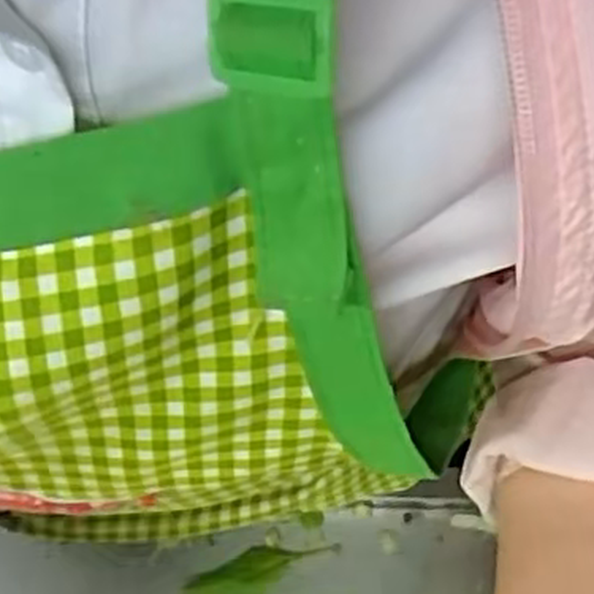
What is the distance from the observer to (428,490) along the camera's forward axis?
1.624 feet

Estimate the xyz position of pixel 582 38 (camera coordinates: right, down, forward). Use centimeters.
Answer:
(5.7, -5.1, 18.5)

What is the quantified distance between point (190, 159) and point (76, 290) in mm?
43

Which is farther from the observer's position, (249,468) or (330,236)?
(249,468)

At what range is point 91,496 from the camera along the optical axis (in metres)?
0.311

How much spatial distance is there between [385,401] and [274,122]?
93 mm

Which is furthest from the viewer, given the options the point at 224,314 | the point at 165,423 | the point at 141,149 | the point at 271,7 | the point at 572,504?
the point at 572,504

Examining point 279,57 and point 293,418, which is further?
point 293,418

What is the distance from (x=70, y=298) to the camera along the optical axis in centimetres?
23.0

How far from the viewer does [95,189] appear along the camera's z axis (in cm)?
22.1

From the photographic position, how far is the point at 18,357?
0.236 metres

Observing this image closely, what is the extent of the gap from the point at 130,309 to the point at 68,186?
33 millimetres

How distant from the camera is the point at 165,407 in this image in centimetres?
26.9

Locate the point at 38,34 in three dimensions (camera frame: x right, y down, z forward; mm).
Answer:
(-56, -57, 209)

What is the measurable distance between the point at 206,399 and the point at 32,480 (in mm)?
76

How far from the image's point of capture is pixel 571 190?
19.7cm

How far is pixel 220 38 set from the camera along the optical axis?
0.659ft

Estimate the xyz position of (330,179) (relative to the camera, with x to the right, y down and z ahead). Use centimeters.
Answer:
(0.8, -2.6, 21.3)

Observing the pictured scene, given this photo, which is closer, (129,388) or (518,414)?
(129,388)

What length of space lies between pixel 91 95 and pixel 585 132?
114mm

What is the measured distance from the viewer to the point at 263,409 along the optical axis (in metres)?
0.271

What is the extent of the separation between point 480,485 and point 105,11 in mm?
260

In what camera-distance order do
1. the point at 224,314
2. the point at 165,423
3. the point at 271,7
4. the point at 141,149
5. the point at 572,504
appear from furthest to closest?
the point at 572,504, the point at 165,423, the point at 224,314, the point at 141,149, the point at 271,7
